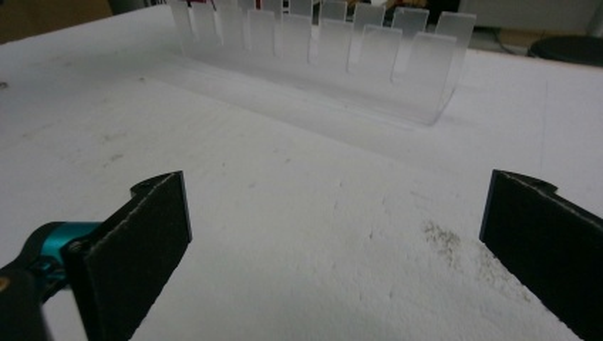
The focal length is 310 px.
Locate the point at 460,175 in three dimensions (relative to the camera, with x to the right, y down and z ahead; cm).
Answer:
(10.2, 0.3, 19.7)

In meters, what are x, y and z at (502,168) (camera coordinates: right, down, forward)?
(0.132, -0.001, 0.200)

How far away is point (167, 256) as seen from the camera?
7.7 cm

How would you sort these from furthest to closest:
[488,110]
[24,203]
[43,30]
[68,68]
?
[43,30] → [68,68] → [488,110] → [24,203]

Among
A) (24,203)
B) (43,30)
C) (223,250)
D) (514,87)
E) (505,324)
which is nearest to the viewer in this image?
(505,324)

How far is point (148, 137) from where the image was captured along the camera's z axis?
0.805 feet

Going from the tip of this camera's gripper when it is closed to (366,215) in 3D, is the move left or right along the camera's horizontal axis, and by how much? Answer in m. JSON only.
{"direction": "right", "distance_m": 0.028}

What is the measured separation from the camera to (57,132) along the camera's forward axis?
256mm

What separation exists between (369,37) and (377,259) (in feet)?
0.54

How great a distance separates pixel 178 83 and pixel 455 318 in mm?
313

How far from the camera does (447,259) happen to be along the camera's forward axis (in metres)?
0.15

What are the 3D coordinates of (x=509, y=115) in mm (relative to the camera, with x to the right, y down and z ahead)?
(170, -44, 249)

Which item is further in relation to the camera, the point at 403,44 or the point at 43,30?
the point at 43,30

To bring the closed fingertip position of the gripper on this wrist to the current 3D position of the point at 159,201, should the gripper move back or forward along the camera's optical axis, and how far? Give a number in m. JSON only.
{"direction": "back", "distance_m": 0.037}

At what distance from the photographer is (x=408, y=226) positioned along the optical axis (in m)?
0.17

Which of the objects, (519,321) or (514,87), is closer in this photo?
(519,321)

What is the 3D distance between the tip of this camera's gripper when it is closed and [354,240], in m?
0.06

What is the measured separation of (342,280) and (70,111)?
0.29 meters

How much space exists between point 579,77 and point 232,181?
1.131 feet

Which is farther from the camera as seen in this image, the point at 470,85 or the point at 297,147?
the point at 470,85

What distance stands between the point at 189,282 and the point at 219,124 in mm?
143

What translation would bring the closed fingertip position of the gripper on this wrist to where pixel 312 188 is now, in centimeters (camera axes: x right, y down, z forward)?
(-0.2, 0.5, 8.1)

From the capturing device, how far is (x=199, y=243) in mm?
164

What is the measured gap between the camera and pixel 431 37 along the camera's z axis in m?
0.21

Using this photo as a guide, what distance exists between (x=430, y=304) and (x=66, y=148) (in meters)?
0.27

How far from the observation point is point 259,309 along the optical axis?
13.6 cm

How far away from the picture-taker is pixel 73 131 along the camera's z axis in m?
0.26
